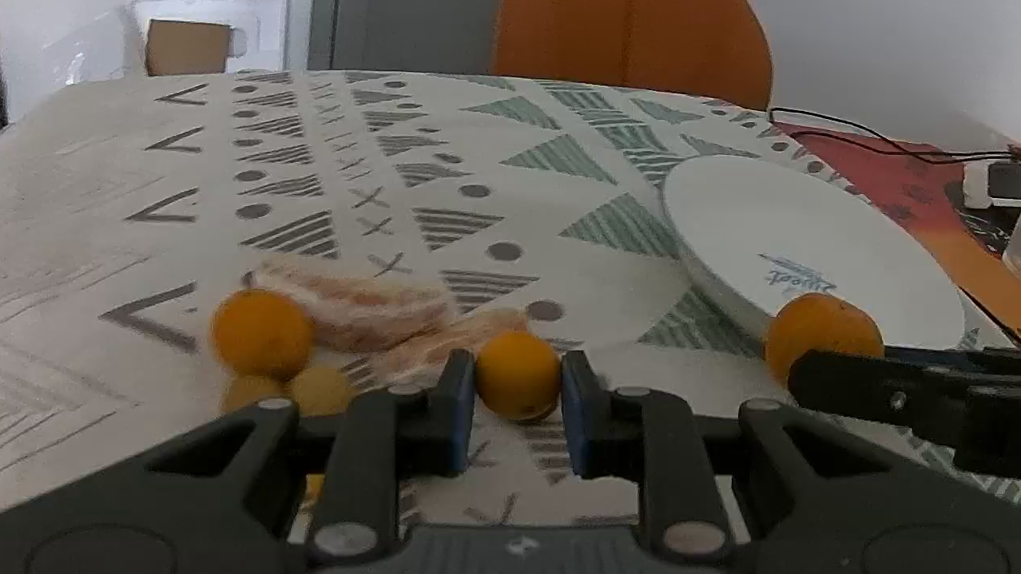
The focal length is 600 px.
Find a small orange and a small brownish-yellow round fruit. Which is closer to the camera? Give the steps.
Small orange: pixel (817, 319), depth ≈ 17.3 cm
Small brownish-yellow round fruit: pixel (516, 370), depth ≈ 13.9 cm
Compare the depths: 13.9 < 17.3
Closer to the camera: small brownish-yellow round fruit
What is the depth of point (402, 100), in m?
0.449
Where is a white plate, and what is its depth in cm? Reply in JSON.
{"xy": [764, 233], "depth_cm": 36.6}
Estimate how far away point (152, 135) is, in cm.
33.8
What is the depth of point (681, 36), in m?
0.855
